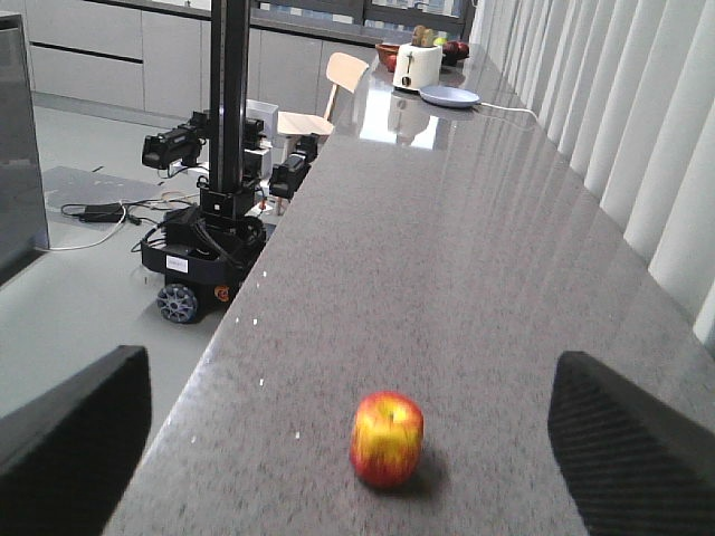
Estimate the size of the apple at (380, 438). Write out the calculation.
True size ≈ 6.0 cm
Edges: (352, 434), (420, 444)
Size in the image = √((420 - 352)² + (444 - 434)²) = 69 px
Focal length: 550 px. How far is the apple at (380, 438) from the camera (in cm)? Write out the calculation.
Distance = focal length · true size / size in the image = 550 · 6.0 / 69 = 47.8 cm
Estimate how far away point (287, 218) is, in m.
0.977
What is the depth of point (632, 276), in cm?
96.2
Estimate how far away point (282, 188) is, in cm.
206.0
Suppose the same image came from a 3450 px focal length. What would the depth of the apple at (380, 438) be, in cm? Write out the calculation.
Distance = focal length · true size / size in the image = 3450 · 6.0 / 69 = 300.0 cm
